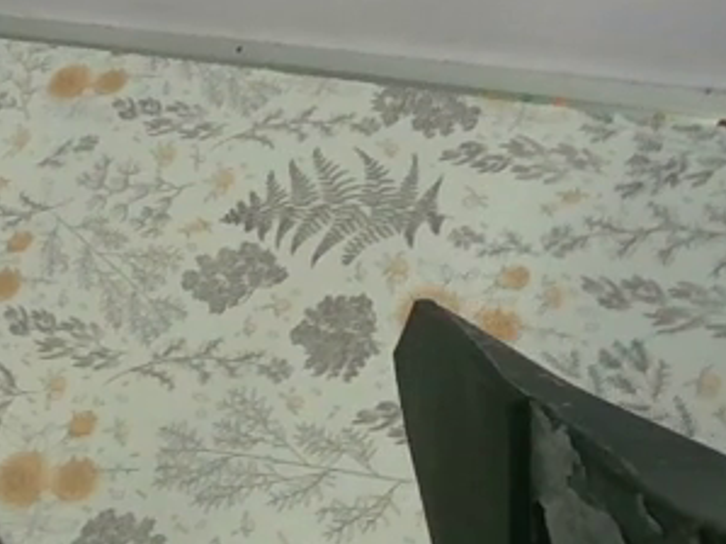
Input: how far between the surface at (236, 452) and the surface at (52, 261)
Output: Close to 8.7 inches.
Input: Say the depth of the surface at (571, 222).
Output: Close to 28.1 inches.
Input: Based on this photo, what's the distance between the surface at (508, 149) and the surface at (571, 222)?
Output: That's roughly 2.9 inches.
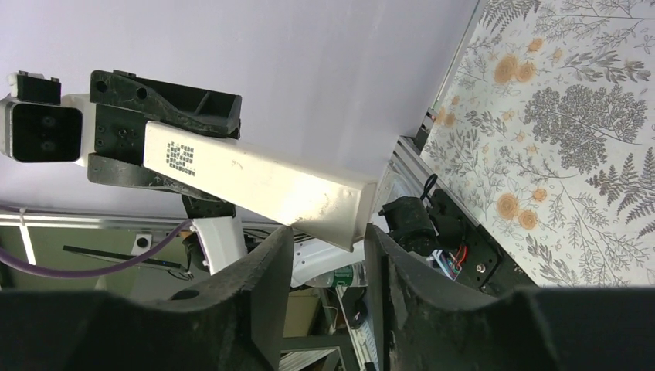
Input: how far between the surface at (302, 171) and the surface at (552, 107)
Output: Close to 17.9 inches.
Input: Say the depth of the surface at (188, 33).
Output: Close to 23.5 inches.
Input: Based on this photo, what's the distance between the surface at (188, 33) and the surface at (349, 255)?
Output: That's roughly 19.1 inches.
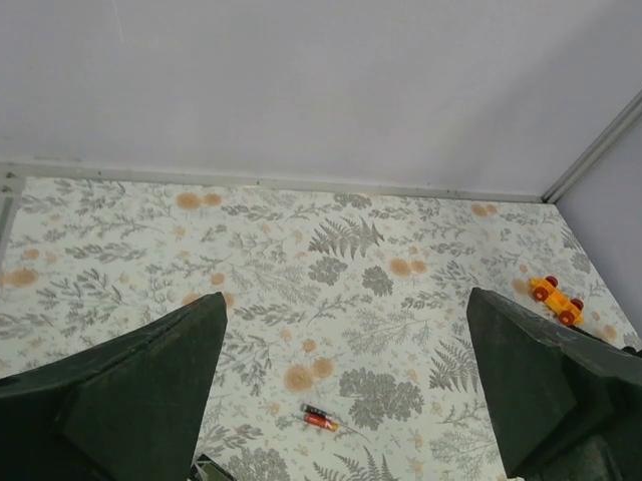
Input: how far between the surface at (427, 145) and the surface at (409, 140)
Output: Close to 1.8 inches.
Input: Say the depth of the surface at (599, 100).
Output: Close to 33.0 inches.
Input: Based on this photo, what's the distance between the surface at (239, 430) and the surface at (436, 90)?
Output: That's roughly 24.5 inches.
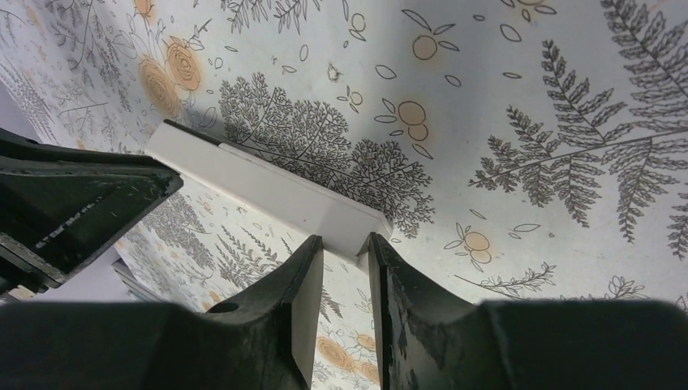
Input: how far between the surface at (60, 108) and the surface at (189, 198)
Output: Close to 7.8 inches.
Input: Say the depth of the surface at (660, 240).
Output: Close to 4.2 inches.
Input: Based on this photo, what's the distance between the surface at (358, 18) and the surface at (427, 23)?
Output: That's roughly 1.0 inches.
